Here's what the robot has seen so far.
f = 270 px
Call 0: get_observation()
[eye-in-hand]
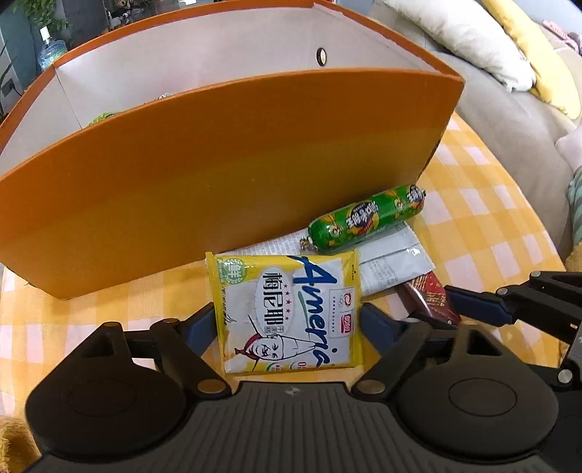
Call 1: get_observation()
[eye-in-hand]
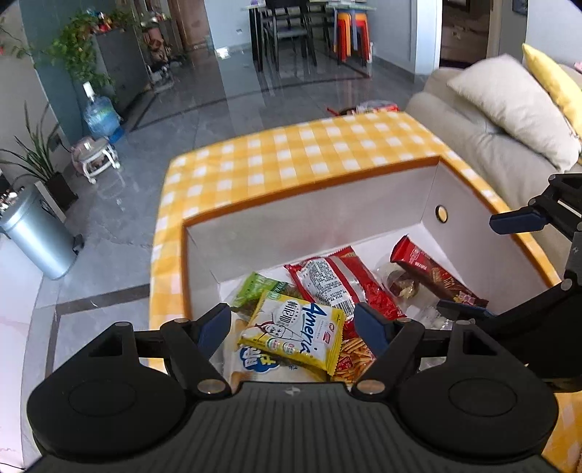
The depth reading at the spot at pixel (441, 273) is 23.8cm.
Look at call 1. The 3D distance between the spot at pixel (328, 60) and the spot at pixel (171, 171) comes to 262.8cm.
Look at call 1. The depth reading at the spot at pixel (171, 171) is 51.1cm.
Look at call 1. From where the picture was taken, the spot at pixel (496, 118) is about 48.7cm away.
